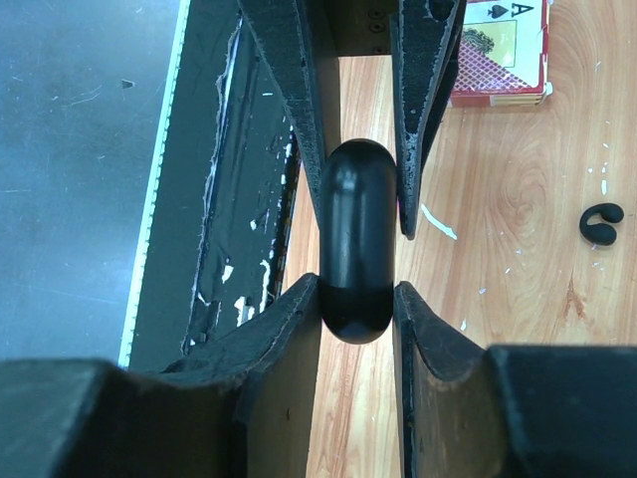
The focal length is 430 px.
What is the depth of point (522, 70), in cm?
26.6
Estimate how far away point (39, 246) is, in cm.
39.6
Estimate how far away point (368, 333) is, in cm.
13.2
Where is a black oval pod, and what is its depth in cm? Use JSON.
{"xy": [358, 168], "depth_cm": 13.1}
